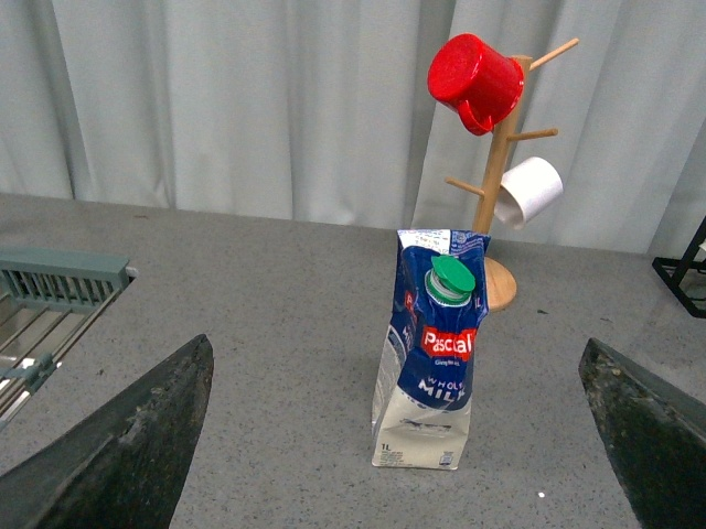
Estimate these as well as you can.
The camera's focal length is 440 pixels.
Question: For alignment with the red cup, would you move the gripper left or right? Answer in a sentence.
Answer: The side of the gripper that the red cup is on is the right.

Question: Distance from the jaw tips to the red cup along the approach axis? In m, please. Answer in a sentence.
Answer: The remaining forward travel before the fingers are even with the red cup is 0.360 m.

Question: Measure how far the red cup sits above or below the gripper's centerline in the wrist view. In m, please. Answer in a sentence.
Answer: Relative to where the jaws point in the wrist view, the red cup is 0.018 m up.

